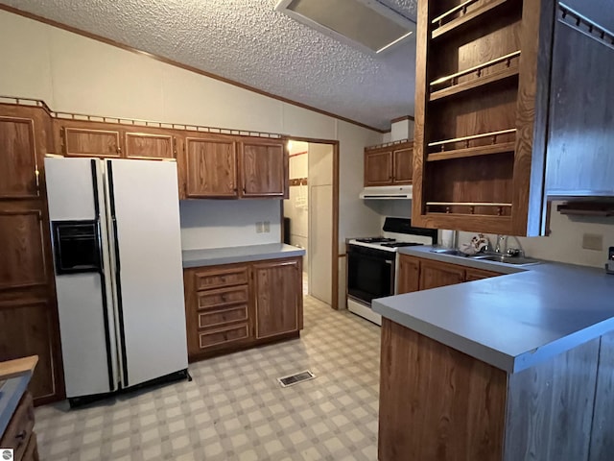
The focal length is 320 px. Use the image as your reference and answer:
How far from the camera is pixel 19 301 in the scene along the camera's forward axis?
7.21ft

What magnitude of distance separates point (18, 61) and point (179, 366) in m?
2.65

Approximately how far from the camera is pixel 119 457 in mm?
1836

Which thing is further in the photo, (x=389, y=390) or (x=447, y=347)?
(x=389, y=390)

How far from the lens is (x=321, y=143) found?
3881mm

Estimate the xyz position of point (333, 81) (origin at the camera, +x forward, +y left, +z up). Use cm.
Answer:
(292, -24, 136)

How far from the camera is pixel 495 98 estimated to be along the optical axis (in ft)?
3.46

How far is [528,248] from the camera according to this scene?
9.19 ft

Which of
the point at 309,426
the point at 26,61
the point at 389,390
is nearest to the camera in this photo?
the point at 389,390

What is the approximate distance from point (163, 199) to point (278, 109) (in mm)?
1712

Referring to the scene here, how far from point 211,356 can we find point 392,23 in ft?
9.90

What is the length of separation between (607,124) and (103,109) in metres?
3.28

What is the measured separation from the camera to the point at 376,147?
395 centimetres

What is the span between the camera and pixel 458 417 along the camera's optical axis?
4.10ft

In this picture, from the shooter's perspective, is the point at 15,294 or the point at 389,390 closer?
the point at 389,390

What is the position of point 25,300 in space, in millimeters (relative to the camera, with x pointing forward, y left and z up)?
(2213, 1949, -481)

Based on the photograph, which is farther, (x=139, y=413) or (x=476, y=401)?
(x=139, y=413)

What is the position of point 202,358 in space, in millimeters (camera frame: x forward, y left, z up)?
(2957, 963, -1185)

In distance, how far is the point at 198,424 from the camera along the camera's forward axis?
211 centimetres

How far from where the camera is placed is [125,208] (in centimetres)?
229

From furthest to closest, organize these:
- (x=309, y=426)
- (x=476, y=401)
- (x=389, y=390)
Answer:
(x=309, y=426)
(x=389, y=390)
(x=476, y=401)

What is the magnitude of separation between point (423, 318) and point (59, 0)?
3078mm

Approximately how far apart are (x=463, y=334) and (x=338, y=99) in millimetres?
2812
